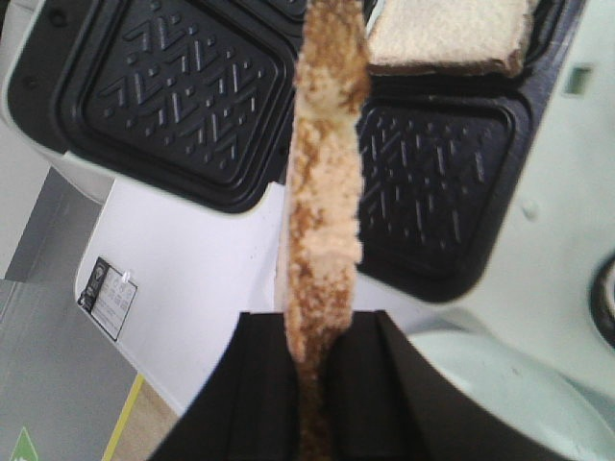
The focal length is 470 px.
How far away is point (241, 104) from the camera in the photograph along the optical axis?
0.319m

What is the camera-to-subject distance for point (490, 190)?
252 mm

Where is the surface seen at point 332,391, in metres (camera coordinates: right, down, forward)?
(0.006, 0.034, 0.093)

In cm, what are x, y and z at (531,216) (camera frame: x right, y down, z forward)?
(11.1, -0.1, 23.3)

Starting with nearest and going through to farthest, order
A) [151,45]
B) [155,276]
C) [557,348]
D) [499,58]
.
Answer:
1. [557,348]
2. [499,58]
3. [151,45]
4. [155,276]

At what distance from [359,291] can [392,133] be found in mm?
121

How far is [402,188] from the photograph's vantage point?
0.293 m

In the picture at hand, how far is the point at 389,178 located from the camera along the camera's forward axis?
30.2cm

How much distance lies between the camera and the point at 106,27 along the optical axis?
0.858 ft

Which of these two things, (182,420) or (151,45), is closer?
(182,420)

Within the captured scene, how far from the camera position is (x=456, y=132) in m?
0.280

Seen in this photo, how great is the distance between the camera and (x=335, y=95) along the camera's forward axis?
0.304ft

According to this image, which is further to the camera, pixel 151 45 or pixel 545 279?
pixel 151 45

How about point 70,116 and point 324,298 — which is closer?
point 324,298

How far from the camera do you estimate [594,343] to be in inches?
7.90

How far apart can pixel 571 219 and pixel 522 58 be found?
0.309 feet

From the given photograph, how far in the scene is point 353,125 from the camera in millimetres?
96

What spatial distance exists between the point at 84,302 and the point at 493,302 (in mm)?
586

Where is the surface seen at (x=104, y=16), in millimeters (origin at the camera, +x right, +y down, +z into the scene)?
(-109, -110, 260)

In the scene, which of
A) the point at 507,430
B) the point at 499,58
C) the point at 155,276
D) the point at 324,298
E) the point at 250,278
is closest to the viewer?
the point at 507,430

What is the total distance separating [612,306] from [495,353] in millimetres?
97

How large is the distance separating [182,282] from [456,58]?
36.4 centimetres

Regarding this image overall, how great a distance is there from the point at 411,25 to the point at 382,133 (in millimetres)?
70
